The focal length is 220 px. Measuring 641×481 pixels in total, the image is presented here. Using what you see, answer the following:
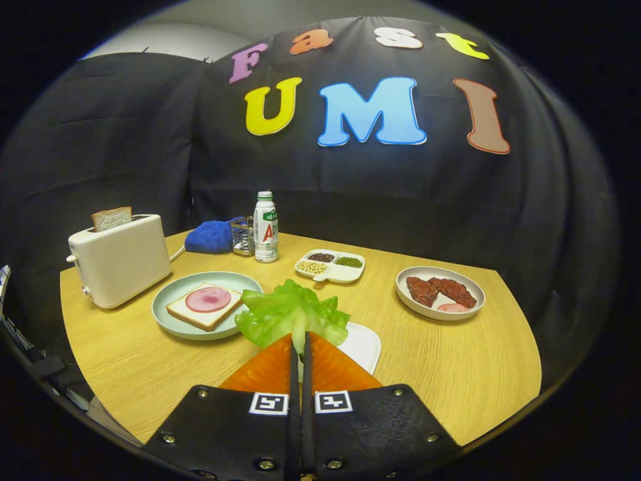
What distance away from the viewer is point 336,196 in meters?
0.69

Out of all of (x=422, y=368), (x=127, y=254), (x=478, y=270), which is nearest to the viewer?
(x=422, y=368)

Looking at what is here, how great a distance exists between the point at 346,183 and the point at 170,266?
573 mm

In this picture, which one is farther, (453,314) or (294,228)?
(294,228)

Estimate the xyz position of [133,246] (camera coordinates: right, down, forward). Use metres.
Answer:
(-0.375, 0.008, 0.323)

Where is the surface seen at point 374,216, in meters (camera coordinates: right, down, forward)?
(0.168, -0.086, 0.656)

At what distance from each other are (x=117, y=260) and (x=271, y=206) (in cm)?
39.2

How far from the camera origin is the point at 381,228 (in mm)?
659

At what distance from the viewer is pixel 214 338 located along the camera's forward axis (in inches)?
10.29

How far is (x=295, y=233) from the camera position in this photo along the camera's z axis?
32.00 inches

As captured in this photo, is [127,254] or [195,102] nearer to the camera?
[127,254]

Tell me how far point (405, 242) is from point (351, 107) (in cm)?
51.5

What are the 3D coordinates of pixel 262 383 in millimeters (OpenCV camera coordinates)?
(-25, 75, 76)

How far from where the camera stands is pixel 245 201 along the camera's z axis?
2.914 feet

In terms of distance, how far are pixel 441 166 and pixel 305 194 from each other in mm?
457

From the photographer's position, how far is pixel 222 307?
335 millimetres

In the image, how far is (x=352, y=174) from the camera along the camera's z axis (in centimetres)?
64.3

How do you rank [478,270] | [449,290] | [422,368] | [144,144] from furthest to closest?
[144,144] → [478,270] → [449,290] → [422,368]

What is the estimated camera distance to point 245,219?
656 millimetres

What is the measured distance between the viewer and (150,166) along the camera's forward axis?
83.6 cm

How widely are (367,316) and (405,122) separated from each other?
1.918ft

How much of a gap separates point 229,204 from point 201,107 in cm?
76.2

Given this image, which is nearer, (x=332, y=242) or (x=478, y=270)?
(x=478, y=270)
